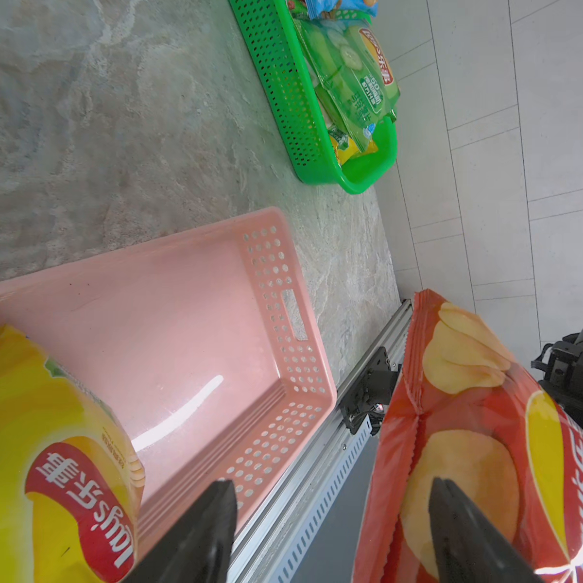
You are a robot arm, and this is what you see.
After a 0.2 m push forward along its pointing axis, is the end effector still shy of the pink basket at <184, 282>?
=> Yes
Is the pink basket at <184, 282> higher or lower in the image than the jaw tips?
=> Higher
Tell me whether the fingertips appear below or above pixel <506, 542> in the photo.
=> Above
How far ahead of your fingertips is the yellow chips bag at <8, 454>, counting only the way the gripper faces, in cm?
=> Around 4.0 cm
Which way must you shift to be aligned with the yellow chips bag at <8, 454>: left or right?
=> Left
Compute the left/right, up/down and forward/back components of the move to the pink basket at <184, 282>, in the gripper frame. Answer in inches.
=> Left: 6.5 in / down: 2.1 in / forward: 10.5 in
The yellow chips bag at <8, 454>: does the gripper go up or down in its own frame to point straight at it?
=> Down
